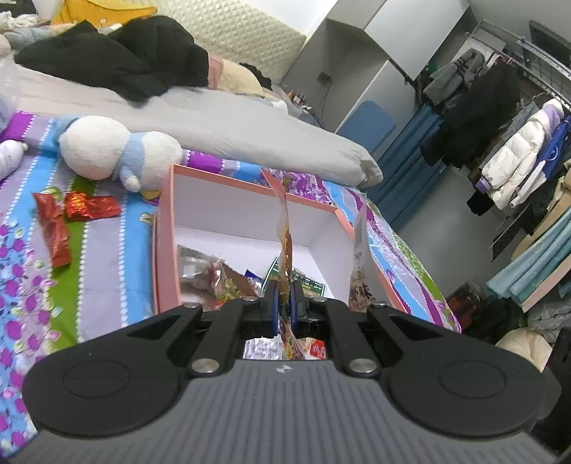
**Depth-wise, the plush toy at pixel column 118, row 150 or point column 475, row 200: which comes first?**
The plush toy at pixel column 118, row 150.

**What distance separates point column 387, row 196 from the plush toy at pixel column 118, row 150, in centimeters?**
~239.5 centimeters.

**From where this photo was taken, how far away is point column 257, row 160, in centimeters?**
~67.7 centimeters.

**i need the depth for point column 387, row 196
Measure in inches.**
~94.7 inches.

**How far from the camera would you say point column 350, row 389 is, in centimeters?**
~5.2 centimeters.

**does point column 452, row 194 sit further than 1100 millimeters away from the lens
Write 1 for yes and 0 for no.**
1

